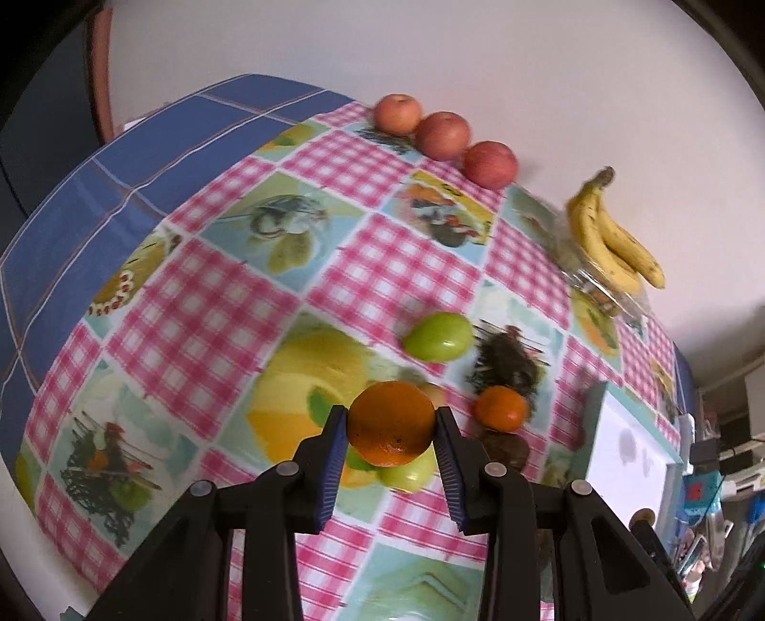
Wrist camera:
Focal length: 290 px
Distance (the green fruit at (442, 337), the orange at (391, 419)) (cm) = 11
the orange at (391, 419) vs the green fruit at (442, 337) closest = orange
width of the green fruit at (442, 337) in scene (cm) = 5
